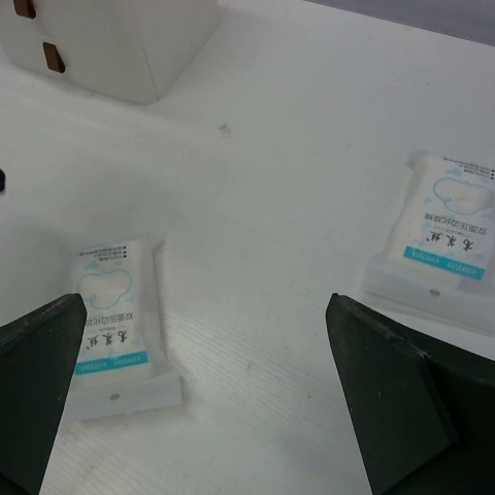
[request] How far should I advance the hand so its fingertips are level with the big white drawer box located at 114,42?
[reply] Approximately 14 in.
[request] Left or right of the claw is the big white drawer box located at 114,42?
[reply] Left, judging by the image.
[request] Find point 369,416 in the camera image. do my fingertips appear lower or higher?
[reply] The fingertips are higher in the camera image.
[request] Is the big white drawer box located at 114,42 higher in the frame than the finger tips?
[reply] Yes.
